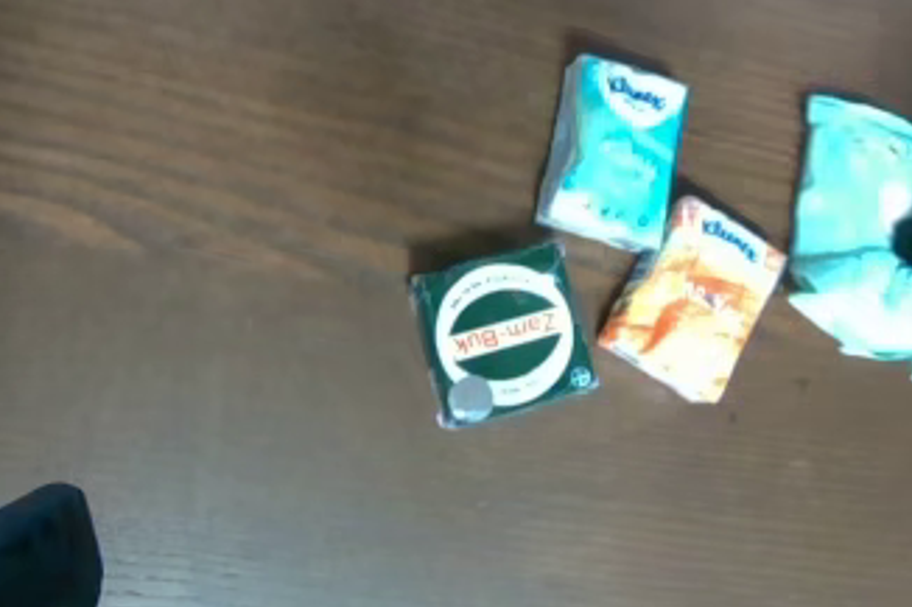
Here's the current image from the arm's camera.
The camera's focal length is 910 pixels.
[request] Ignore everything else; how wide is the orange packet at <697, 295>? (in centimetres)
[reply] 5.5
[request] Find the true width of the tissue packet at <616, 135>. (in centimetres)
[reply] 5.2
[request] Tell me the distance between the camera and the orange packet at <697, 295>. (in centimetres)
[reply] 37.5
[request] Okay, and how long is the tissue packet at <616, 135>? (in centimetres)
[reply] 7.6
